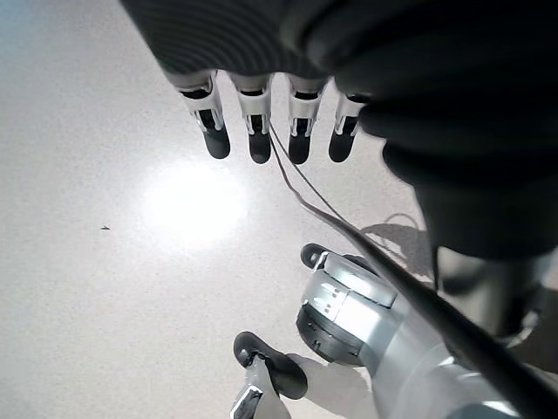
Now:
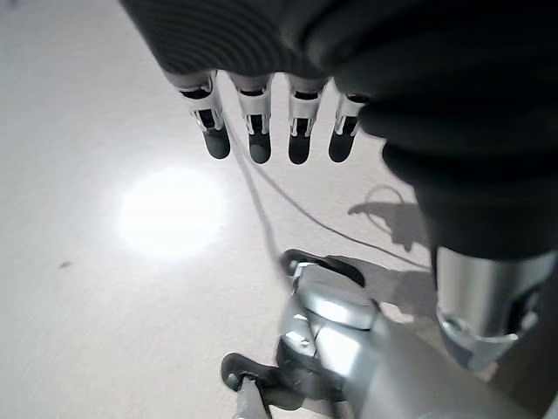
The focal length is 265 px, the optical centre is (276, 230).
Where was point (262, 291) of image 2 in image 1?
[280, 280]
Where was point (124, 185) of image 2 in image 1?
[167, 163]
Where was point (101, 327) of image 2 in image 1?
[129, 290]
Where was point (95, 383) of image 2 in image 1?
[116, 341]
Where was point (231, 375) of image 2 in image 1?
[243, 351]
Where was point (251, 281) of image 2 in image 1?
[271, 268]
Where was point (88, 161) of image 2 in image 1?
[138, 137]
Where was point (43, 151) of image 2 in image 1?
[100, 123]
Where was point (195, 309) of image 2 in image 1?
[215, 286]
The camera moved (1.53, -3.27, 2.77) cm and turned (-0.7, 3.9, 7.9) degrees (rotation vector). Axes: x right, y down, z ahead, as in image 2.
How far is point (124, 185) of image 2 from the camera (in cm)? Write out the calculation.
Match in image 1: (167, 163)
Lens distortion: small
Corrected for the turn = (167, 163) rotated by (0.7, -3.9, -7.9) degrees = (136, 175)
Parallax in x = 136 - 124 = 12 px
Pixels from centre = 136 - 276 = -140 px
Depth = (focal length * move right - pixels from centre * move ahead) / parallax = (265 * 1.53 - (-140) * 2.77) / 12 = (405.45 - (-387.8)) / 12 = 793.25 / 12 = 66.1 cm
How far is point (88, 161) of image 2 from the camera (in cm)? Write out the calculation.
Match in image 1: (138, 137)
Lens distortion: small
Corrected for the turn = (138, 137) rotated by (0.7, -3.9, -7.9) degrees = (101, 152)
Parallax in x = 101 - 88 = 13 px
Pixels from centre = 101 - 276 = -175 px
Depth = (focal length * move right - pixels from centre * move ahead) / parallax = (265 * 1.53 - (-175) * 2.77) / 13 = (405.45 - (-484.75)) / 13 = 890.2 / 13 = 68.5 cm
